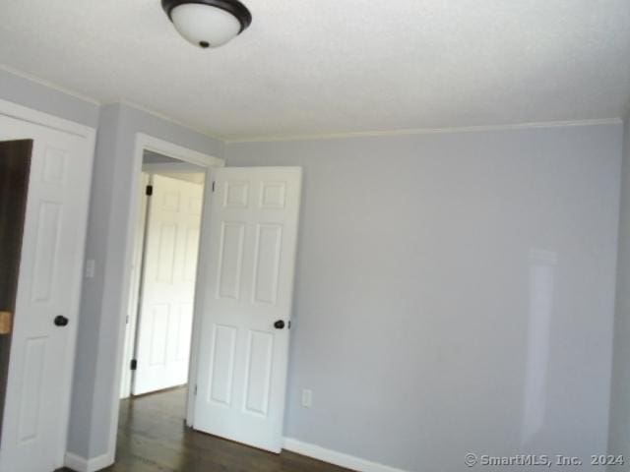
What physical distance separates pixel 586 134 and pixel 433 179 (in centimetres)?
90

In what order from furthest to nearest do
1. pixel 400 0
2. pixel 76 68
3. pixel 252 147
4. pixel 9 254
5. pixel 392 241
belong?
pixel 252 147 → pixel 392 241 → pixel 76 68 → pixel 9 254 → pixel 400 0

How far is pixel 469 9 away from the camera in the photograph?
1.56 metres

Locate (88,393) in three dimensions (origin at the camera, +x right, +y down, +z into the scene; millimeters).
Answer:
(-1414, 985, 2799)

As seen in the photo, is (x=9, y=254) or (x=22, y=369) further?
(x=22, y=369)

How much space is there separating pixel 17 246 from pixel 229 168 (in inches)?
72.7

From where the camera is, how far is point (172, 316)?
4492 mm

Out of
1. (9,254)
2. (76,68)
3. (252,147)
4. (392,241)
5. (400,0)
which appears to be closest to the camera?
(400,0)

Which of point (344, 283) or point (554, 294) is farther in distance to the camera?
point (344, 283)

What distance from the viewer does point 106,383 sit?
2.85 m

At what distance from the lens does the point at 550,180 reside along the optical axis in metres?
2.67

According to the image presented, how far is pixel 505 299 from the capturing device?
273cm

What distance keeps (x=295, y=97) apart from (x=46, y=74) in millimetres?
1389

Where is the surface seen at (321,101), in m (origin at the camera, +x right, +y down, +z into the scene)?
(0.04, -0.79, 2.63)

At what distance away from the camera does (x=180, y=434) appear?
136 inches

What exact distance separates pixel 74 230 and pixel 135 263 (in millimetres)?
1445

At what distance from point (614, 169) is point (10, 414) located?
3692 mm

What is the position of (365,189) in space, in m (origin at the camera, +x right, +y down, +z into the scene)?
(0.36, -0.33, 3.20)

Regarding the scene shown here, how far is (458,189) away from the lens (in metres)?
2.92

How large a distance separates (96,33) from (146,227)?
255 cm

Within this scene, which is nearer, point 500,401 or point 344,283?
point 500,401

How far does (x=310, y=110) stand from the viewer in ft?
9.21

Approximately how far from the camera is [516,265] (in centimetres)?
272
